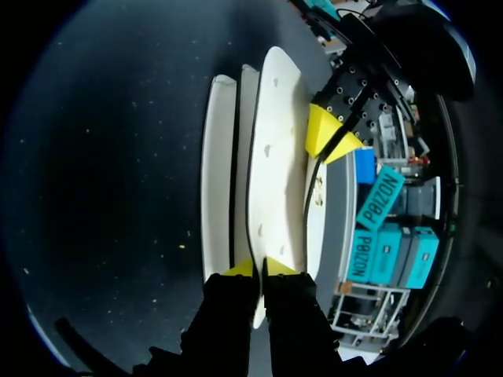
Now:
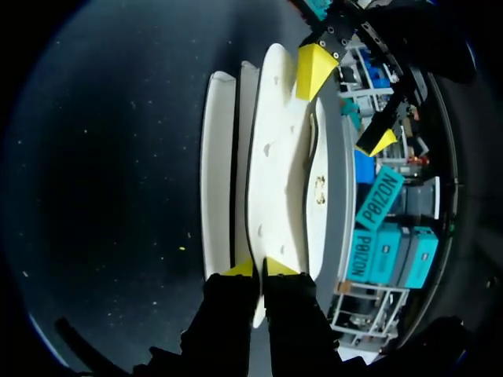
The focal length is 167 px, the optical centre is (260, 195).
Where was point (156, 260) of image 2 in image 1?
[155, 258]
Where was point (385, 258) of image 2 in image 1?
[386, 258]
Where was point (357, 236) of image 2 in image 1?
[358, 237]
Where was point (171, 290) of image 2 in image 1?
[171, 288]
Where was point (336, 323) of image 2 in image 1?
[337, 324]
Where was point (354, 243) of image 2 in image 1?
[354, 244]
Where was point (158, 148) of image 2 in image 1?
[159, 148]
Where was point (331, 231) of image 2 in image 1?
[331, 231]
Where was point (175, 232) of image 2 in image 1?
[175, 231]
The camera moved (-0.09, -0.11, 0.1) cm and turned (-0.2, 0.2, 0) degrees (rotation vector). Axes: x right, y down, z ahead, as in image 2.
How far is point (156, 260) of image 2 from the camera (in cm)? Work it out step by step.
Same point in image 1: (155, 258)
Lens distortion: too large to triangulate
Estimated depth: about 8.1 cm
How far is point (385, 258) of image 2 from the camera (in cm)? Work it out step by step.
Same point in image 1: (386, 258)
Lens distortion: too large to triangulate
Estimated depth: about 73.4 cm
